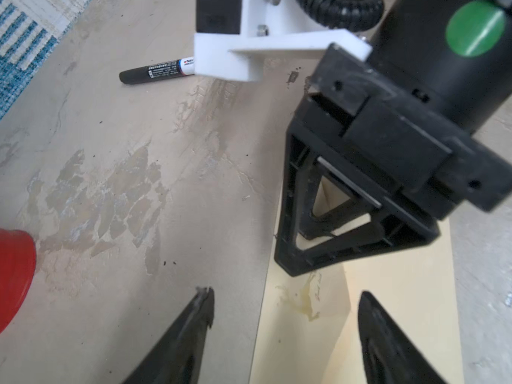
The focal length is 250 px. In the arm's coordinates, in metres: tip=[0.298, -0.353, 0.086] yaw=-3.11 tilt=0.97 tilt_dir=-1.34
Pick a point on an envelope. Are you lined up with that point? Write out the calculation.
Envelope: at (403, 311)
Where the gripper would land if it went straight down: (317, 298)
Error right in the picture: about 0.048 m
Error up in the picture: about -0.007 m
Picture right, in the arm's axes = (cos(yaw), sin(yaw)) = (cos(-3.11), sin(-3.11)) = (-1.000, -0.032)
Picture up, in the arm's axes = (-sin(yaw), cos(yaw)) = (0.032, -1.000)
Move = error right * picture right + error up * picture up = 0.048 * (-1.000, -0.032) + (-0.007) * (0.032, -1.000) = (-0.048, 0.005) m
Target = tip + move = (0.298, -0.353) + (-0.048, 0.005) = (0.250, -0.348) m
Distance to move = sqrt((-0.048)^2 + 0.005^2) = 0.048 m
Lined up (within 0.02 m)? 0.048 >= 0.02, so no
